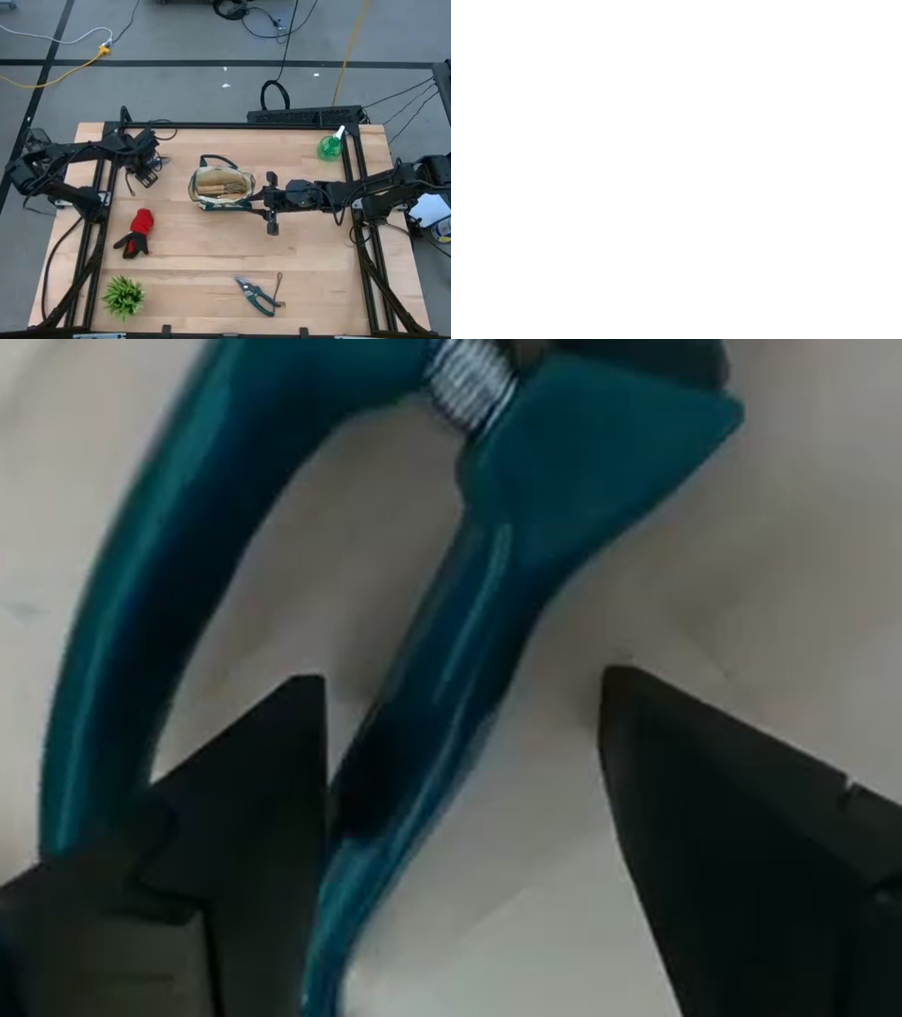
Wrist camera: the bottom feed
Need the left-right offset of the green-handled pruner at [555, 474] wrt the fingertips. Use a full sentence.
To line the gripper up with the green-handled pruner at [555, 474], it needs to move 0.008 metres to the right.
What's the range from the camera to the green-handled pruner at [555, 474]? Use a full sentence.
The green-handled pruner at [555, 474] is at a depth of 0.089 metres.
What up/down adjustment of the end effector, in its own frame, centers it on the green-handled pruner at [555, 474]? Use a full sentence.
The TCP, moving up or down in the tool frame to center on the green-handled pruner at [555, 474], needs to go 0.031 metres up.
